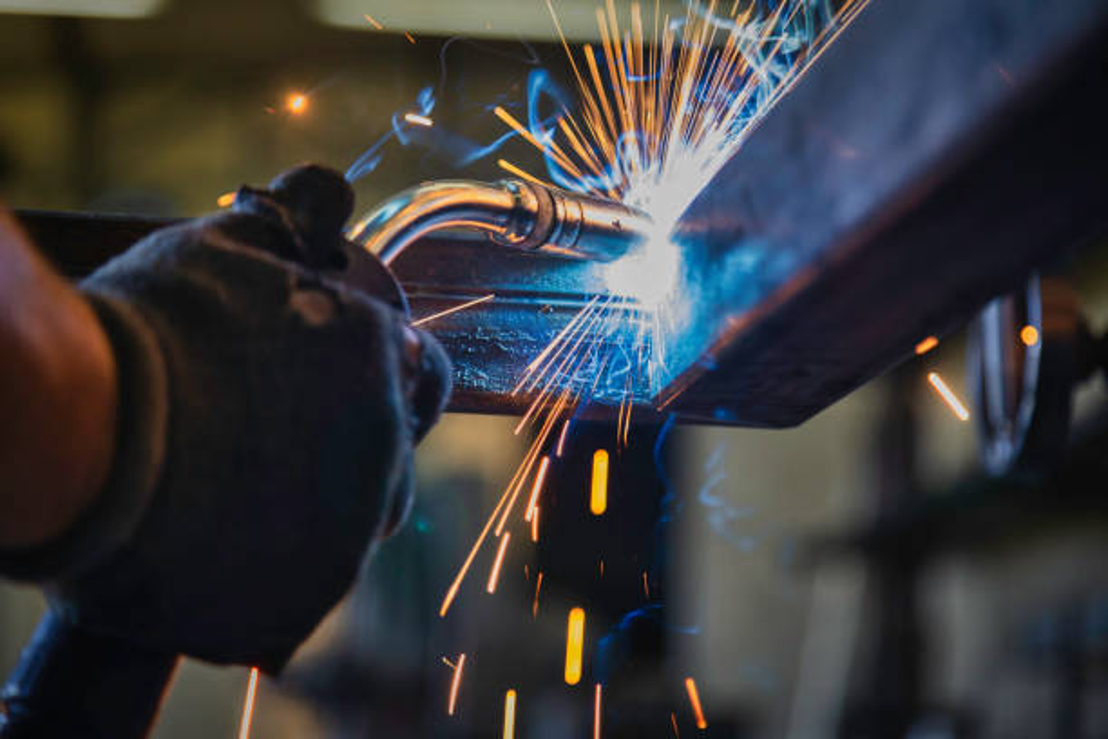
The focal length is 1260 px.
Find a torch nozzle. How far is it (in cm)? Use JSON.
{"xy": [506, 220], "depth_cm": 59.1}
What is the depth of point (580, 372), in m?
0.63
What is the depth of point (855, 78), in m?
0.45
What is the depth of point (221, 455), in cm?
42.8
